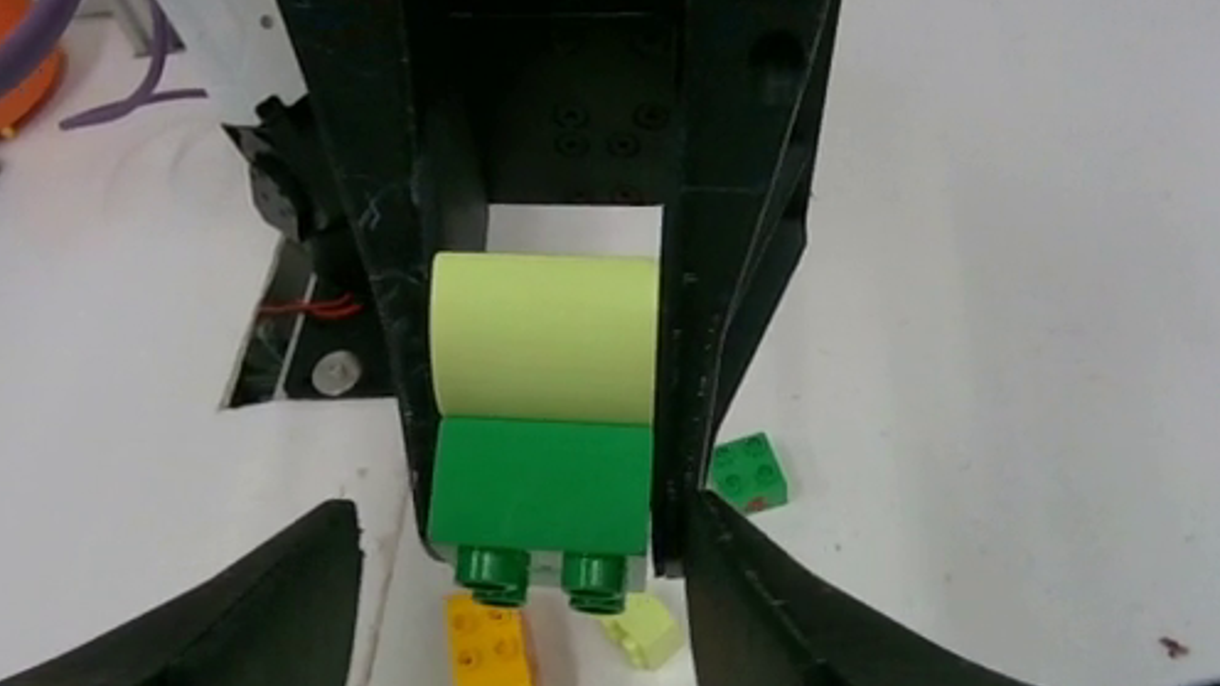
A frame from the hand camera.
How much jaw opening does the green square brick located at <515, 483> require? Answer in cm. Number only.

1.9

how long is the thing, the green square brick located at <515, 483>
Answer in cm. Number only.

3.2

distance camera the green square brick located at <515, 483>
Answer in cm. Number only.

14.4

